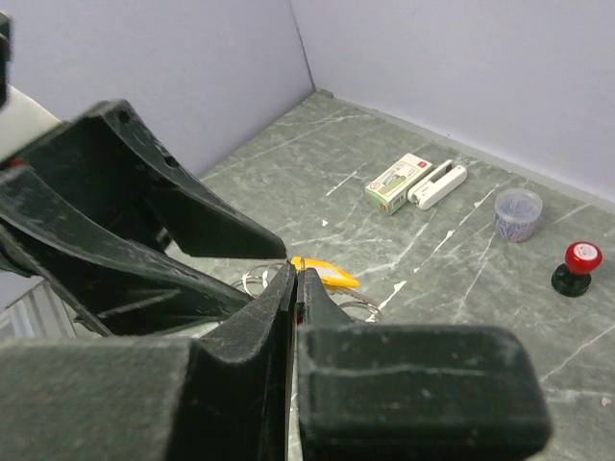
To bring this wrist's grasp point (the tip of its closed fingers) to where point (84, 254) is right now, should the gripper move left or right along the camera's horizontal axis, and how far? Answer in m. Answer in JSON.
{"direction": "left", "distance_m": 0.096}

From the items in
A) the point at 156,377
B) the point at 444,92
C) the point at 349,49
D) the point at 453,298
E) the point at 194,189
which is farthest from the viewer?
the point at 349,49

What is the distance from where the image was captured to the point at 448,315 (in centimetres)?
50.8

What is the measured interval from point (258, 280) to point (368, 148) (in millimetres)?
346

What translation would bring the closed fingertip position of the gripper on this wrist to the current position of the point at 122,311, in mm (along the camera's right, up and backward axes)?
(-96, -26, -44)

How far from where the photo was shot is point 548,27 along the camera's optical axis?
1.555ft

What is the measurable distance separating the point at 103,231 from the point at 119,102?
0.247 feet

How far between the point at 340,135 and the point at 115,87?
17.07 inches

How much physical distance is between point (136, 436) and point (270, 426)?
4.1 cm

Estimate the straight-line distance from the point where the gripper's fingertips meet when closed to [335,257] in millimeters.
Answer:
464

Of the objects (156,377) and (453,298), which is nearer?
(156,377)

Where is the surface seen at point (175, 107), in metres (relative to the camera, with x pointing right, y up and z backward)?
(-0.277, 0.241, -0.749)

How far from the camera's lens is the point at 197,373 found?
0.107ft

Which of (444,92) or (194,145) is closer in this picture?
(444,92)

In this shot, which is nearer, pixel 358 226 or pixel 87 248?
pixel 87 248

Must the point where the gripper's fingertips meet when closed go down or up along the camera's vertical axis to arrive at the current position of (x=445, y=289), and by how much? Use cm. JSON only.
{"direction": "down", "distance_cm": 7.0}

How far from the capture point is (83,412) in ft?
0.10

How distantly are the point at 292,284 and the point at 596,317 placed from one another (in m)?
0.50

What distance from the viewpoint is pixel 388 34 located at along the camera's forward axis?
0.68 meters

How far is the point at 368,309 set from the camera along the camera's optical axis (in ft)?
1.76

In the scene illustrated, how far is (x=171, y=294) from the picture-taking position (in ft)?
0.60

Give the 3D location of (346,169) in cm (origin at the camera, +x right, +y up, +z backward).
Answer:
(6.2, 11.3, -73.5)

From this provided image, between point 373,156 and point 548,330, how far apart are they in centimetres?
42.3

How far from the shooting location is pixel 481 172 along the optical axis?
648 mm

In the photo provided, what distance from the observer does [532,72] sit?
52.8 cm

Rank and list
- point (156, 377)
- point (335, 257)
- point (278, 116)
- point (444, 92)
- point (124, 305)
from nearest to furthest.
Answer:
1. point (156, 377)
2. point (124, 305)
3. point (335, 257)
4. point (444, 92)
5. point (278, 116)

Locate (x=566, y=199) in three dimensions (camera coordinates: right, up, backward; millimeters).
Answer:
(387, 44, -574)
